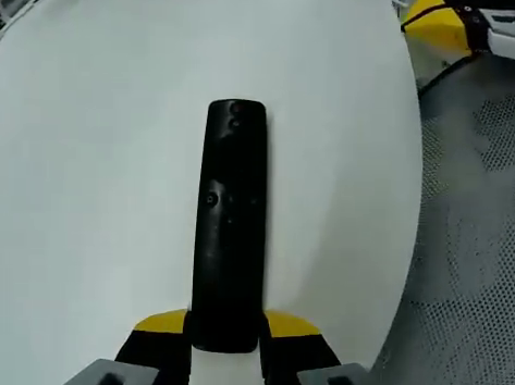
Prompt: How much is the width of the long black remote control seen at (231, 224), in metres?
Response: 0.036 m

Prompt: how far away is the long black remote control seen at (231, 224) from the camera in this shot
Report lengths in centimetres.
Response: 11.7 cm

